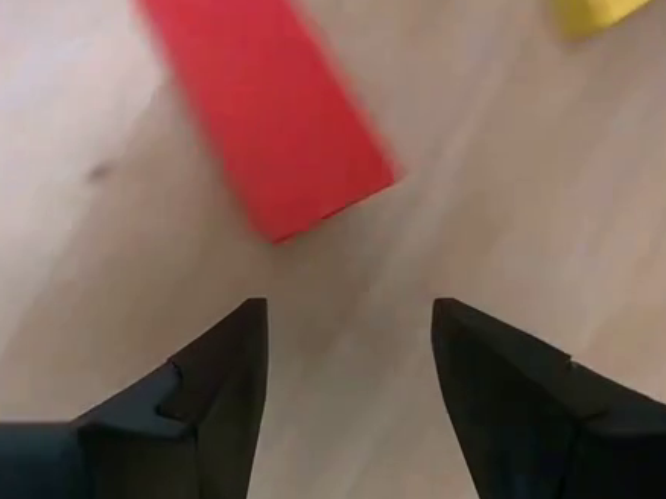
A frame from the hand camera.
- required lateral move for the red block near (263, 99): left
